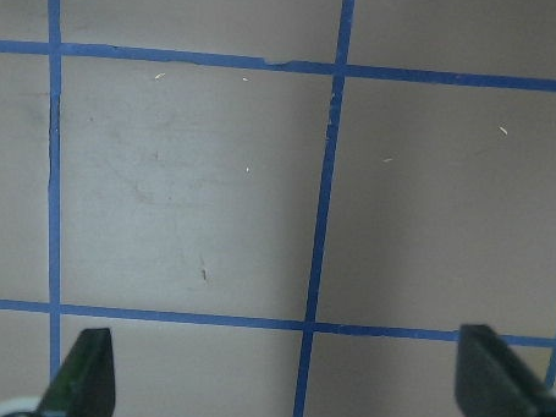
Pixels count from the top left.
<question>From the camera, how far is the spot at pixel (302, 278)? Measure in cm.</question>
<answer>about 53.2 cm</answer>
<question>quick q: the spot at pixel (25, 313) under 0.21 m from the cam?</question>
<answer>no</answer>
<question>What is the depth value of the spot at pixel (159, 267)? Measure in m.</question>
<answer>about 0.521 m</answer>
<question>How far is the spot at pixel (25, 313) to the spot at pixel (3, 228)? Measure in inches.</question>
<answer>about 3.4 in</answer>
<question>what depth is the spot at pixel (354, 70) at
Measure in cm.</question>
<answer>about 48.4 cm</answer>
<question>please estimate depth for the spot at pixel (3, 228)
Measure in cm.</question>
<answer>about 50.3 cm</answer>
